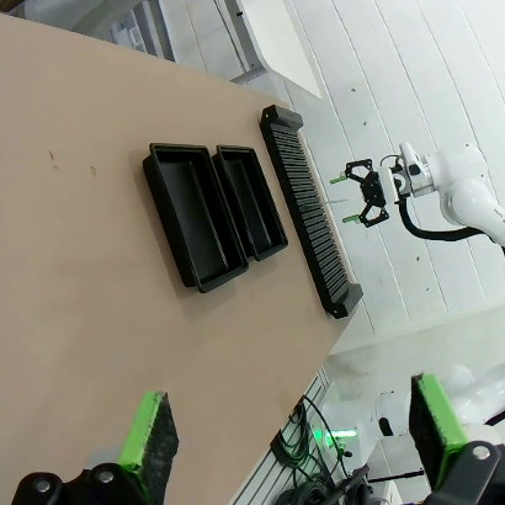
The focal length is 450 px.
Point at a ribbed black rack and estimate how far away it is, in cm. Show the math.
Position in the image: (339, 294)
Edge pixels: (274, 105), (348, 314)
Apparent size = sqrt((348 - 274)^2 + (314 - 105)^2) = 222 px
Physical size ≈ 47.5 cm
Distance from the camera = focal length * physical size / apparent size = 450 * 47.5 / 222 = 96.3 cm
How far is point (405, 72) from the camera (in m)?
1.91
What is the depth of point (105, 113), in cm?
46.8
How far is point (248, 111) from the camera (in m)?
0.88
